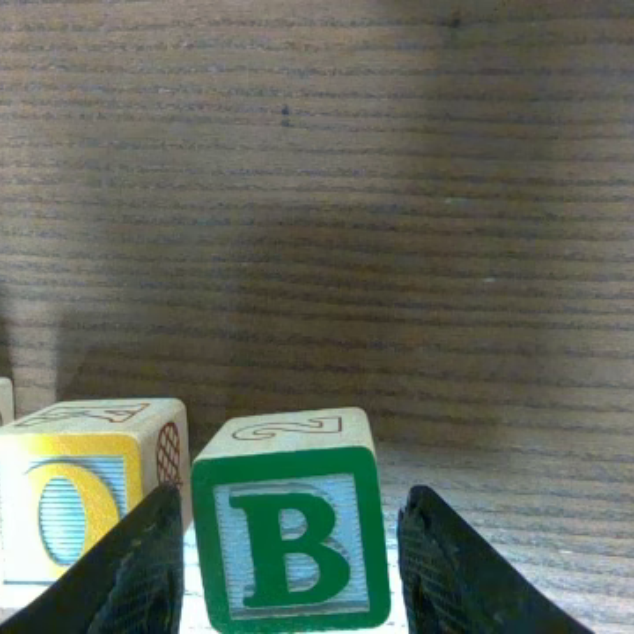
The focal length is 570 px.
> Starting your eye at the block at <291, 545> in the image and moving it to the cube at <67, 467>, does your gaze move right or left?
left
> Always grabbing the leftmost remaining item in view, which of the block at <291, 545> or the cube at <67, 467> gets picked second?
the block
